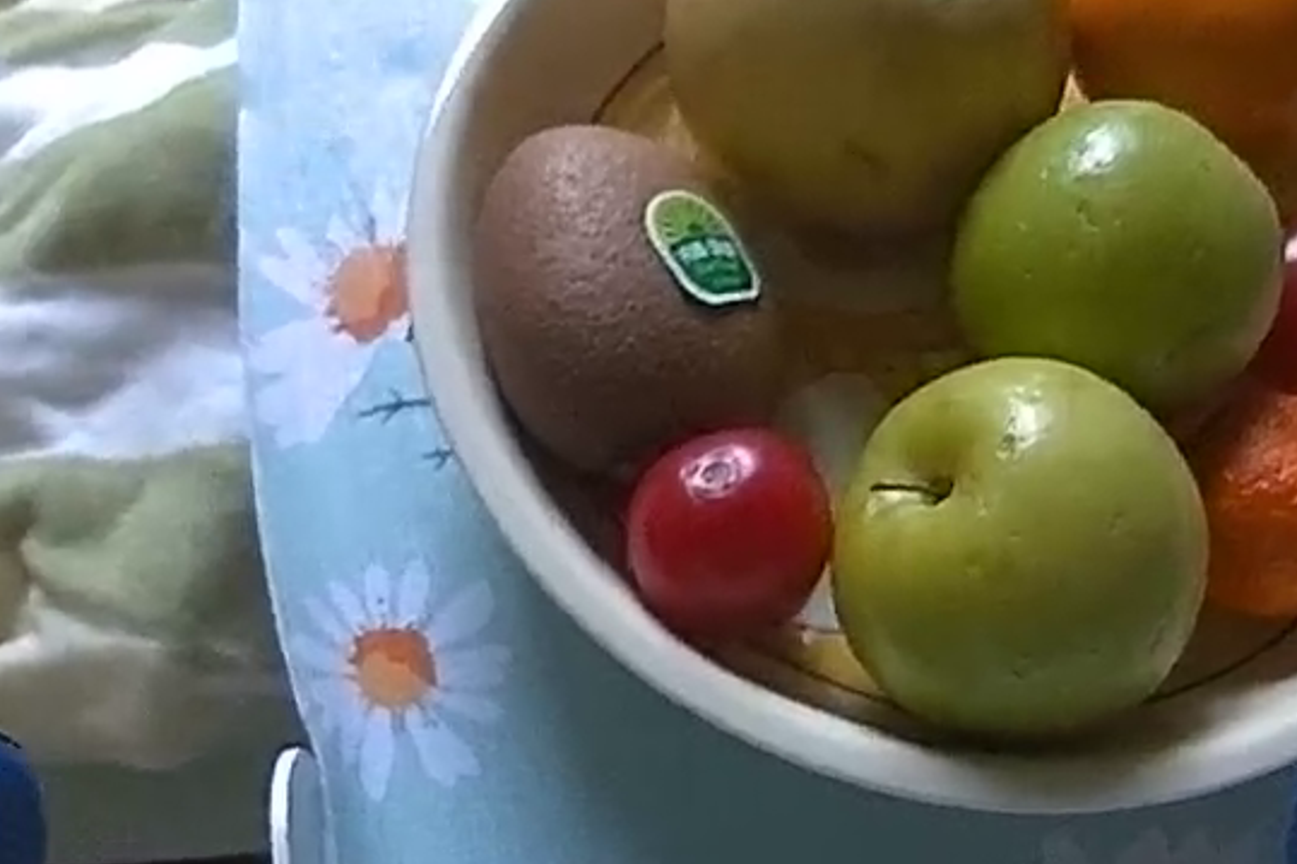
object width the small red fruit at column 727, row 521:
1 in.
the sticker range from camera:
9 in.
larger camera distance the small red fruit at column 727, row 521 or the bowl:
The bowl.
